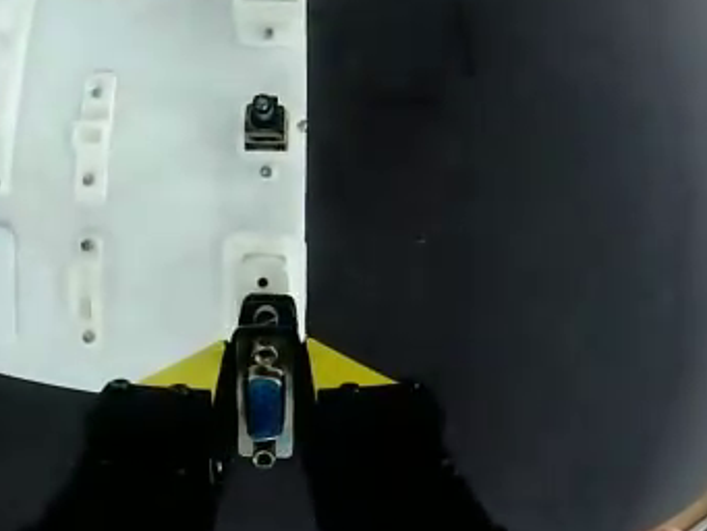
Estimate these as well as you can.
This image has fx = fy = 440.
Am I right that pixel (477, 270) is closer to the camera than pixel (204, 15), or not? Return JSON.
Answer:
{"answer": false}
For this image, is pixel (471, 61) less than 300 mm away from the camera? Return JSON.
Answer:
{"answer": true}
how far is it pixel (436, 314) to pixel (204, 15)
(Unit: millimetres) Return JSON.
Answer:
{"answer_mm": 178}
what depth is pixel (436, 314) at
(Unit: millimetres) Return JSON.
Answer:
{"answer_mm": 211}
depth from camera for pixel (533, 332)
(Unit: millimetres) Return JSON.
Answer:
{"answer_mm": 225}
How far back from the lens is pixel (490, 117) in millimetres? Return JSON.
Answer:
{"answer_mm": 207}
Report the depth value at pixel (612, 455). (Unit: millimetres) Return JSON.
Answer:
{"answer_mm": 254}
